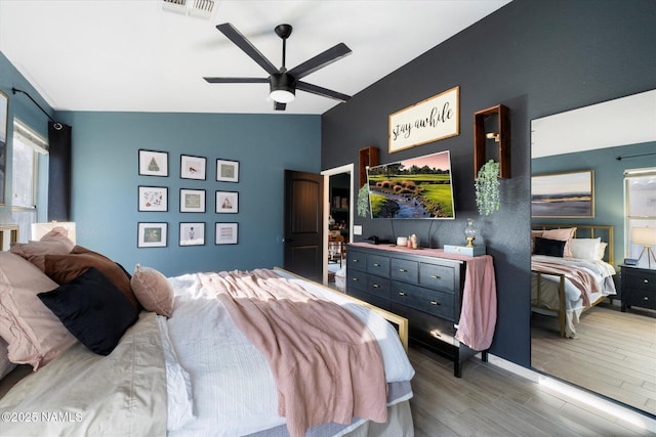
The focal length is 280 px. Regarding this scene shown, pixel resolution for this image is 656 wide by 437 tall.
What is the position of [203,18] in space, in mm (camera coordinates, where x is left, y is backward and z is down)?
(949, -2135, -1522)

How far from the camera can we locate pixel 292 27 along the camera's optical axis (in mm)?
2402

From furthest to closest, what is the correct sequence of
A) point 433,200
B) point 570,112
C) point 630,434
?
point 433,200 > point 570,112 > point 630,434

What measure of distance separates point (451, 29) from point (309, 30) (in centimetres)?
138

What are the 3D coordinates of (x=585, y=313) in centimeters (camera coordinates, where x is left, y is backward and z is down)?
(-187, -203, 69)

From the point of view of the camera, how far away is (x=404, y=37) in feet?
9.06

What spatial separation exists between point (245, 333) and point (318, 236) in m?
3.41

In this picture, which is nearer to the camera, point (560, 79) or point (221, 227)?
point (560, 79)

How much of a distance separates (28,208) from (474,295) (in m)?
4.47

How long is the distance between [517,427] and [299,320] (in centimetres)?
146

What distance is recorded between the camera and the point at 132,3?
6.37 feet

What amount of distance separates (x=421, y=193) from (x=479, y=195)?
0.56 m

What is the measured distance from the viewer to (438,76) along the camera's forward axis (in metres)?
2.97

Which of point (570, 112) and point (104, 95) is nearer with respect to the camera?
point (570, 112)

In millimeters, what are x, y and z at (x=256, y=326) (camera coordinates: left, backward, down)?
(374, -1471, 570)

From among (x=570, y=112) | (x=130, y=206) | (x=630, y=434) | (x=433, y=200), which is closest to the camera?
(x=630, y=434)

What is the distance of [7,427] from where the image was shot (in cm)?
83

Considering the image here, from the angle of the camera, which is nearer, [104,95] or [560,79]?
[560,79]

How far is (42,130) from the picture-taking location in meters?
3.06

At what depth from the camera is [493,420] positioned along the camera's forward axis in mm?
1740

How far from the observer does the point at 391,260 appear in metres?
2.83

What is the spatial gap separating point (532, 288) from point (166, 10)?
344cm

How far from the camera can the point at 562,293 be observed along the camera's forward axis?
2125mm
